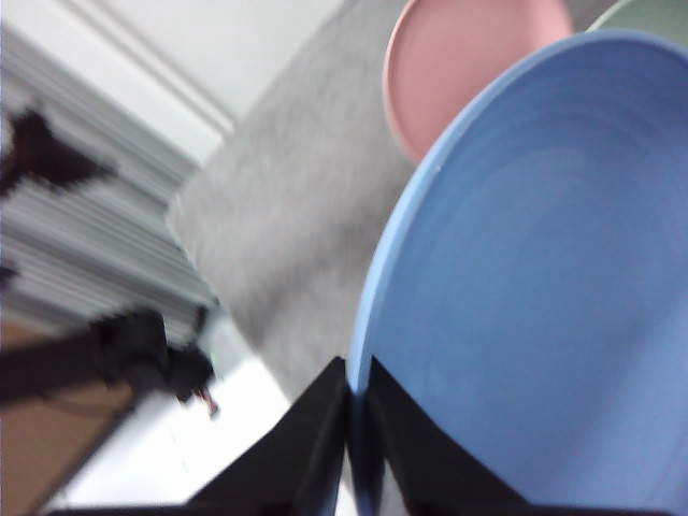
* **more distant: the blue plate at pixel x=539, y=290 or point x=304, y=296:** point x=304, y=296
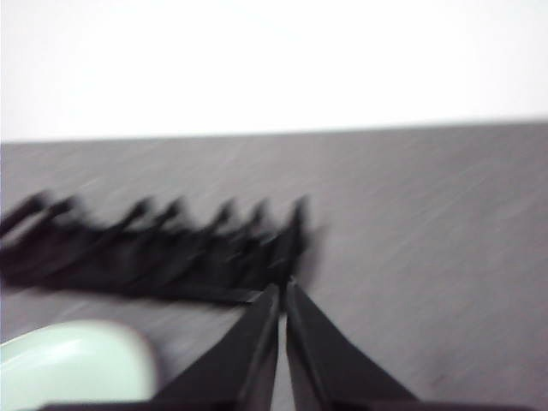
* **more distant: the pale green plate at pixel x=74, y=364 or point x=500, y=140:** point x=500, y=140
